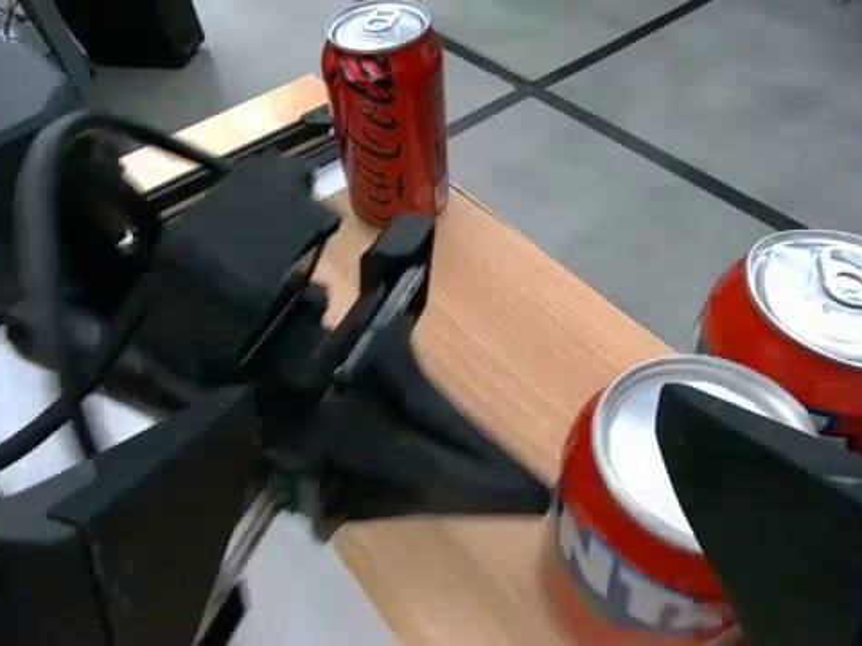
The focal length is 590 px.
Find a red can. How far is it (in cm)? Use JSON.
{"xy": [383, 47], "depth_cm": 28.1}
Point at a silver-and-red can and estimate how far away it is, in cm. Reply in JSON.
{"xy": [634, 594], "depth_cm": 16.2}
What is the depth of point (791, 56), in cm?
209.3
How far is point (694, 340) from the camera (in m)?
0.201
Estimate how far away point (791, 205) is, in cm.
164.7
